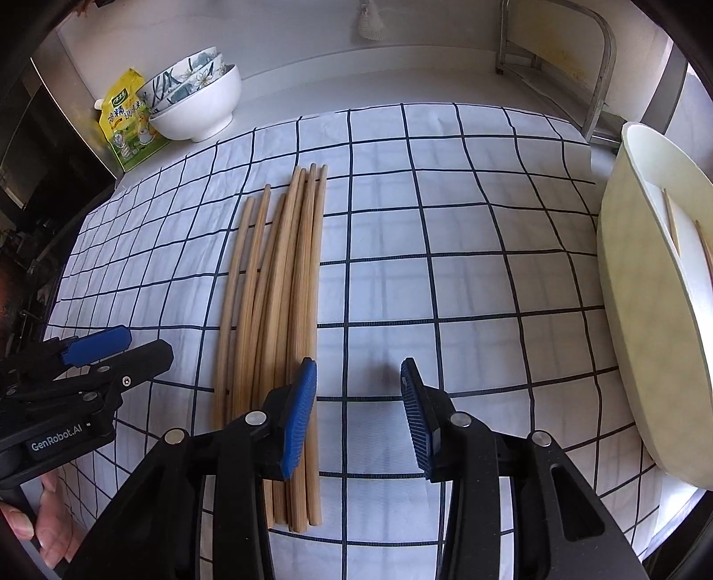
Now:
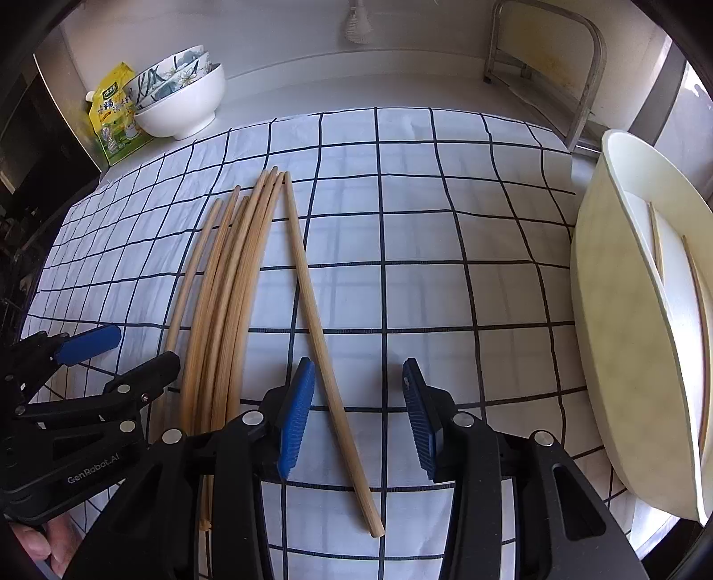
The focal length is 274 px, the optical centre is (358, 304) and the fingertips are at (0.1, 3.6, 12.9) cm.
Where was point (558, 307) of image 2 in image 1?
[589, 293]
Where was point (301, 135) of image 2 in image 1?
[330, 132]
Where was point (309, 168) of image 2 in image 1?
[343, 165]
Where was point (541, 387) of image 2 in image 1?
[579, 368]
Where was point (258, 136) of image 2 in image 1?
[286, 135]
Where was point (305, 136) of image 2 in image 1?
[335, 133]
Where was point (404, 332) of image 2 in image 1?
[454, 321]
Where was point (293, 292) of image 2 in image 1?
[343, 287]
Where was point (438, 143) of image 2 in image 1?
[465, 138]
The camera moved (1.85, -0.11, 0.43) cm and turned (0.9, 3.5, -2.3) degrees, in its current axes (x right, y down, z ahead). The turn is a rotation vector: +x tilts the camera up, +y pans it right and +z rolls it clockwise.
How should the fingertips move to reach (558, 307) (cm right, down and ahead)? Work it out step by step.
Same point in image 1: (589, 293)
Lens distortion: too large to triangulate
Depth by eye ≈ 13.0 cm
Right of the camera ≈ 11.8 cm
Down from the camera ≈ 0.2 cm
Offset = (right, down, depth) − fingertips = (11.8, 0.2, 13.0) − (0.1, 3.6, 12.9) = (11.7, -3.4, 0.1) cm
Would closing now pinch that exact spot? no
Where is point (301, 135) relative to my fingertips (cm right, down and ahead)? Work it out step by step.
Same point in image 1: (330, 132)
Lens distortion: too large to triangulate
Depth by eye ≈ 19.9 cm
Right of the camera ≈ -4.8 cm
Down from the camera ≈ -14.4 cm
Offset = (right, down, depth) − fingertips = (-4.8, -14.4, 19.9) − (0.1, 3.6, 12.9) = (-4.9, -18.0, 7.0) cm
Would closing now pinch that exact spot? no
